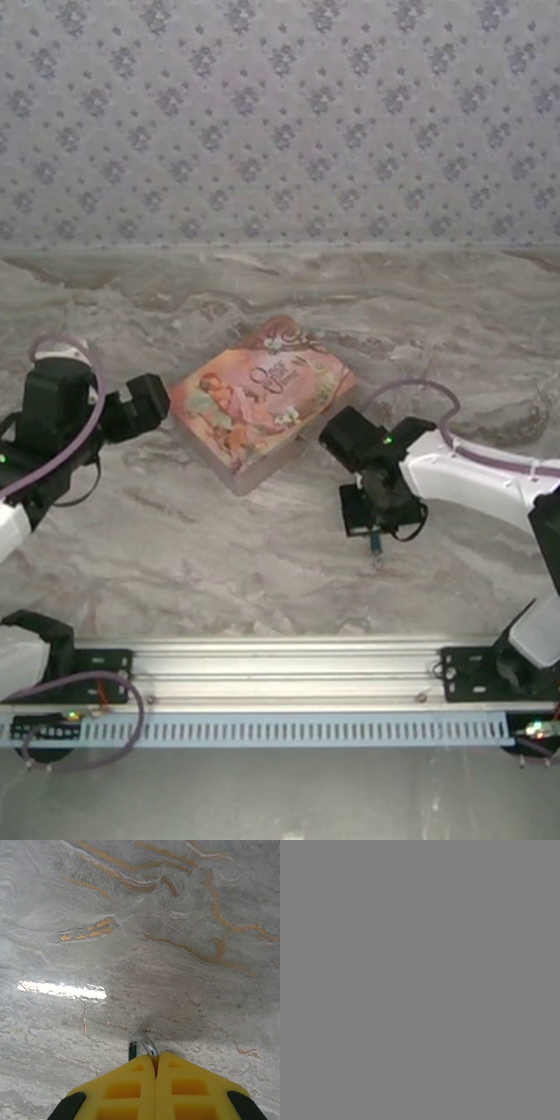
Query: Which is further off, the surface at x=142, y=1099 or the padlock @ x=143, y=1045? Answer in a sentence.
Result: Ranking the surface at x=142, y=1099 and the padlock @ x=143, y=1045 by depth, the farther comes out as the padlock @ x=143, y=1045.
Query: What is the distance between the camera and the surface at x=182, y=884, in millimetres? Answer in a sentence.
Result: Along the camera's viewing axis, the surface at x=182, y=884 is 82 millimeters out.
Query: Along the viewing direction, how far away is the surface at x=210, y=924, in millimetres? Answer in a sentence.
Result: The surface at x=210, y=924 has a depth from the camera of 86 millimeters.
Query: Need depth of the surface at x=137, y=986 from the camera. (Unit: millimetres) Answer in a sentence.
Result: The surface at x=137, y=986 lies at roughly 98 millimeters from the camera.
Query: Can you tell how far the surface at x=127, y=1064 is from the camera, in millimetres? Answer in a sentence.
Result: Along the camera's viewing axis, the surface at x=127, y=1064 is 82 millimeters out.
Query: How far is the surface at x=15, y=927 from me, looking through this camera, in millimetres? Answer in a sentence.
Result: The camera sees the surface at x=15, y=927 at a depth of 93 millimeters.
